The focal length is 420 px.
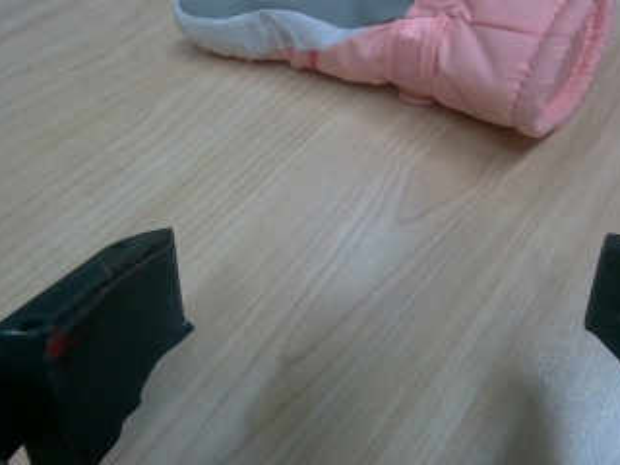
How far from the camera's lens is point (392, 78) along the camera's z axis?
0.550ft

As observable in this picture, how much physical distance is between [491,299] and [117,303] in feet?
0.322

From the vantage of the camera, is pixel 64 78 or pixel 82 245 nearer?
pixel 82 245

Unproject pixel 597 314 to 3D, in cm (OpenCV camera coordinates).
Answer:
(6.1, 1.7, 8.3)

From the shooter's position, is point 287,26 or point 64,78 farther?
point 64,78

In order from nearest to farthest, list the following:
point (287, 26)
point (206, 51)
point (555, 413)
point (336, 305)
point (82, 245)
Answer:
point (555, 413), point (336, 305), point (82, 245), point (287, 26), point (206, 51)

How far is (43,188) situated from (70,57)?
0.335 ft

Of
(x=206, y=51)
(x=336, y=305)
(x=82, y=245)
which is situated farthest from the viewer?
(x=206, y=51)

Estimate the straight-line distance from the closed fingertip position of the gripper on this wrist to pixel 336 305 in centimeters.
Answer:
2.4

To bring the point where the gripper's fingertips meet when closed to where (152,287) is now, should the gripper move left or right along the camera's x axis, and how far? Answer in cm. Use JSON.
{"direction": "left", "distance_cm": 4.8}

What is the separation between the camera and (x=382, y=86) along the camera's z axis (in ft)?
0.609

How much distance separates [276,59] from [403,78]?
0.070 metres

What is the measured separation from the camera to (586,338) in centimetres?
10.9

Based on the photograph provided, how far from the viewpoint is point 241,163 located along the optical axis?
6.72 inches

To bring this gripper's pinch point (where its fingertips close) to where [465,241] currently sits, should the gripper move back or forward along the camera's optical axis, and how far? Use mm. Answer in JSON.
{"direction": "forward", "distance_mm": 21}

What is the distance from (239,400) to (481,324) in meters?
0.071

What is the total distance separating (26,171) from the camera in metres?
0.189

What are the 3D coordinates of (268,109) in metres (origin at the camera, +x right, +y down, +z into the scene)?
(-0.018, -0.054, 0.188)

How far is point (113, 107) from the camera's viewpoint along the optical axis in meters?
0.206

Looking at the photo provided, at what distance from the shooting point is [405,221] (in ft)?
0.463

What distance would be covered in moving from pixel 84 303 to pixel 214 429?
0.064m

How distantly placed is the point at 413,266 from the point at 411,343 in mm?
25

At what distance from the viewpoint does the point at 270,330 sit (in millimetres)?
127

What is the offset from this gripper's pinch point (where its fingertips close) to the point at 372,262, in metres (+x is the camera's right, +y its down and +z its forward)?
(0.001, 0.002, 0.022)

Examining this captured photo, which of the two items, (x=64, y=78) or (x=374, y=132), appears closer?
(x=374, y=132)

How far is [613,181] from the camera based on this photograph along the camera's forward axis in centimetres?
13.7

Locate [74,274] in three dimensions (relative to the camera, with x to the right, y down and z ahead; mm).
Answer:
(-38, 7, 72)
